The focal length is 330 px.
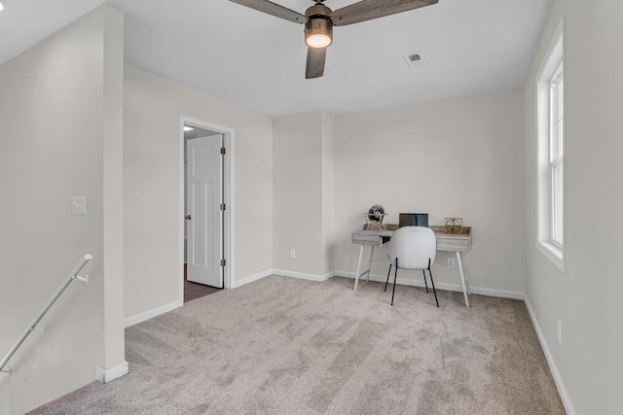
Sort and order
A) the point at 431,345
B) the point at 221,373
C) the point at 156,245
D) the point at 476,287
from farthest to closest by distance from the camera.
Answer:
the point at 476,287, the point at 156,245, the point at 431,345, the point at 221,373

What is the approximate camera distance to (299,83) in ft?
11.3

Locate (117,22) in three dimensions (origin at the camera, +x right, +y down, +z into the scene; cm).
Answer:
(-124, -118, 210)

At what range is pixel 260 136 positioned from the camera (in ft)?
15.2

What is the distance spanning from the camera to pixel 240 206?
4.29 m

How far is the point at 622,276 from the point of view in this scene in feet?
3.55

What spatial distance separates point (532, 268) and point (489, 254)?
0.78 metres

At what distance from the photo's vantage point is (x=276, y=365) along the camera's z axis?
2236 mm

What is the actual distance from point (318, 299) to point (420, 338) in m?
1.29

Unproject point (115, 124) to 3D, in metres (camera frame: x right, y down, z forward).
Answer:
(-1.23, -0.52, 2.06)

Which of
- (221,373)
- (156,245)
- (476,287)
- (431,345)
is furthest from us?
(476,287)

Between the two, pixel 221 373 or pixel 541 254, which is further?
pixel 541 254

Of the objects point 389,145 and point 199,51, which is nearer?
point 199,51

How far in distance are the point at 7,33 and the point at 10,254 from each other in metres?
1.66

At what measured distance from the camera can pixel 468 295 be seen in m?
3.77

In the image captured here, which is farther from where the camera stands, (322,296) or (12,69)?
(322,296)

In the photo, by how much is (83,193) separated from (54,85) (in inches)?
34.9

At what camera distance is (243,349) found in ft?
8.13

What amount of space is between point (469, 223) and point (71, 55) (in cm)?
406

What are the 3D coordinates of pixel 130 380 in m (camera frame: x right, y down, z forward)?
(-1.13, 1.08, 2.05)

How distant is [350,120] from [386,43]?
2067mm

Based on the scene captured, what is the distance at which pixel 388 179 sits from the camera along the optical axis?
14.3 ft

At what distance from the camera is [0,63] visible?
278 cm
